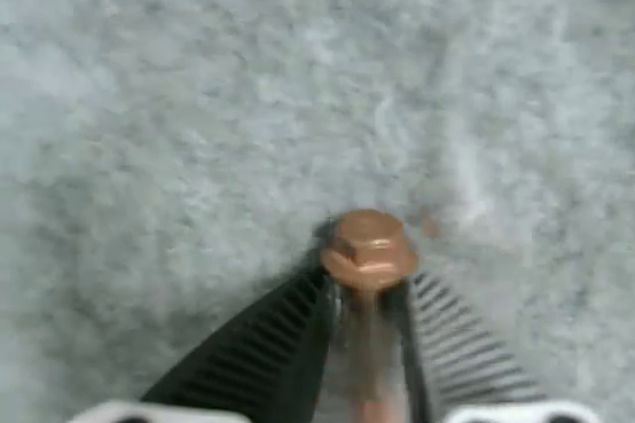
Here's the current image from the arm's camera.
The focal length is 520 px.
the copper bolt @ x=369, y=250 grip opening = 1.9 cm
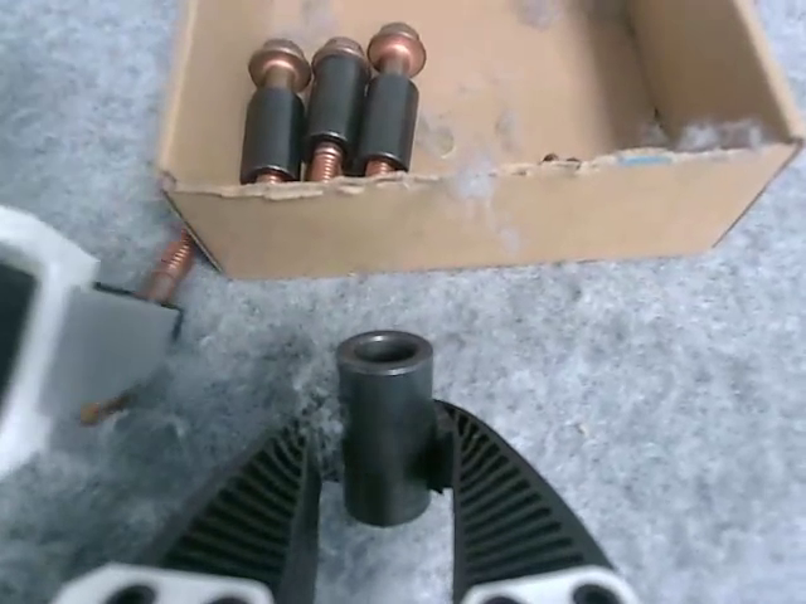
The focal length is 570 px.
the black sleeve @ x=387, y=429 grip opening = 1.8 cm
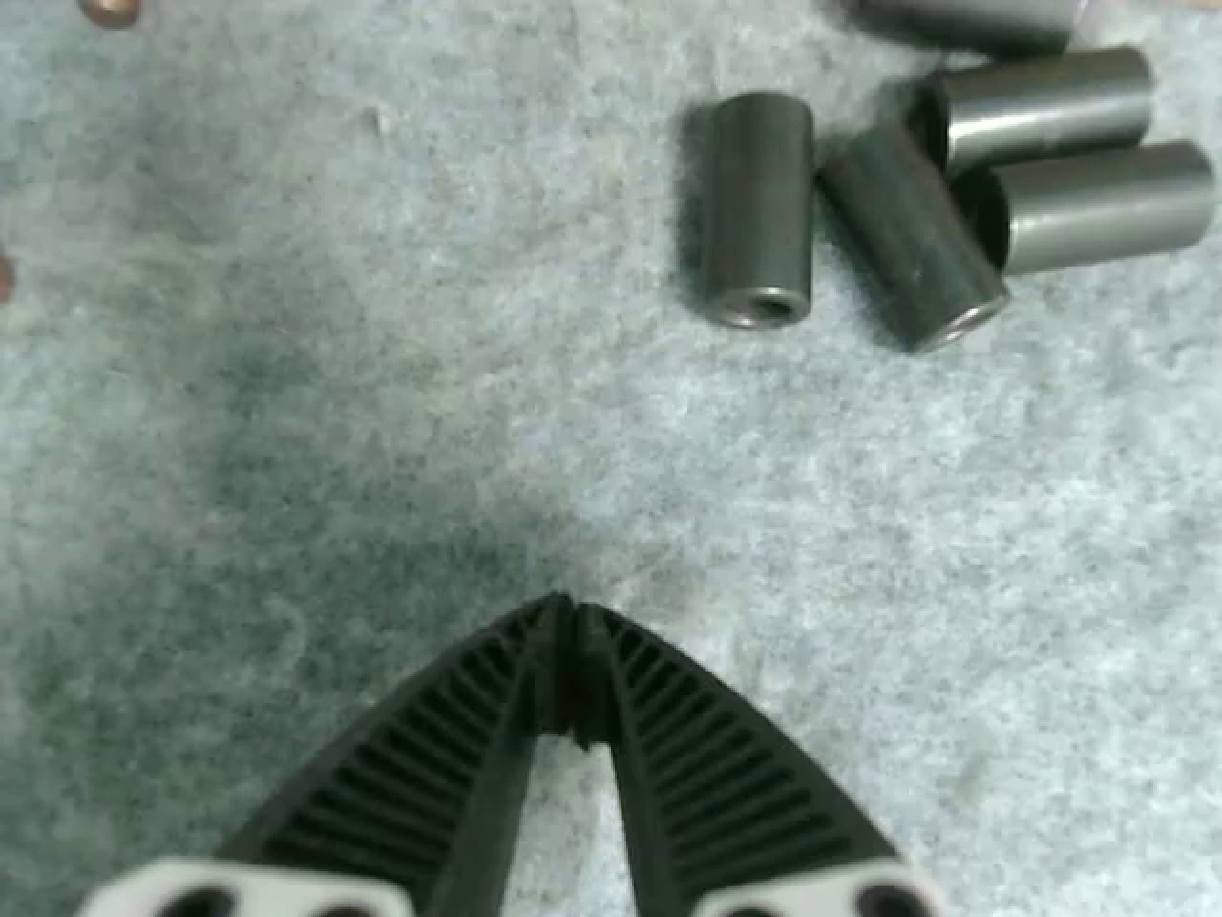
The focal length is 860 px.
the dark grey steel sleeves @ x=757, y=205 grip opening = 1.8 cm
